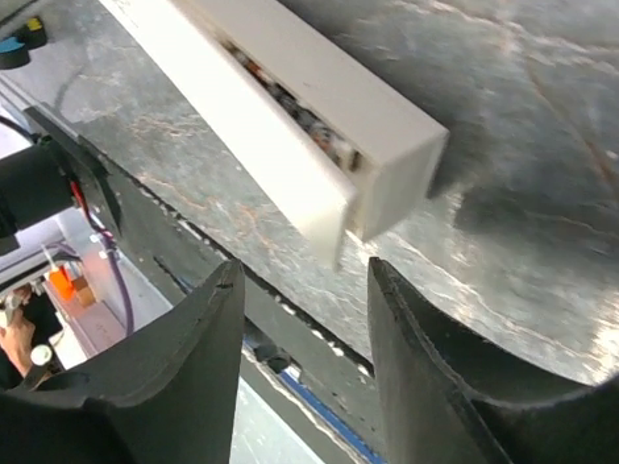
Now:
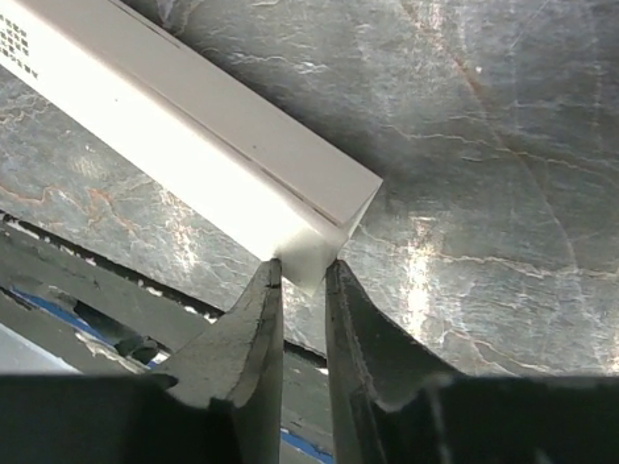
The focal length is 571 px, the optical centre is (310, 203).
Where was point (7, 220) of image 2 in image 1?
[178, 218]
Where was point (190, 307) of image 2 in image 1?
[317, 332]
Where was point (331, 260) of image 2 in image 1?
moved
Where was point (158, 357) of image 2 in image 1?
[289, 369]
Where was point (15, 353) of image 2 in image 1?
hidden
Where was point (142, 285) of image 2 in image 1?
[279, 301]
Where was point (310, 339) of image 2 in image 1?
hidden
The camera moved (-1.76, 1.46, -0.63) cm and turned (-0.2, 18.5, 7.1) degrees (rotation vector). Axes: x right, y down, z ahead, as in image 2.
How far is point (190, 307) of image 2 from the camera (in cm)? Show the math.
Same point in image 1: (317, 332)
Lens distortion: small
With the camera's turn undone = (317, 332) rotated by (0.2, -18.5, -7.1) degrees = (144, 346)
Parallax in x = 144 - 190 = -46 px
Pixels from centre = 144 - 310 = -166 px
Depth = (focal length * move right - pixels from centre * move ahead) / parallax = (571 * (-1.76) - (-166) * (-0.63)) / (-46) = (-1004.96 - 104.58) / (-46) = -1109.54 / (-46) = 24.1 cm
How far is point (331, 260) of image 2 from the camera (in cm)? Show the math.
Same point in image 1: it moved, so can't triangulate
Depth: about 13.4 cm
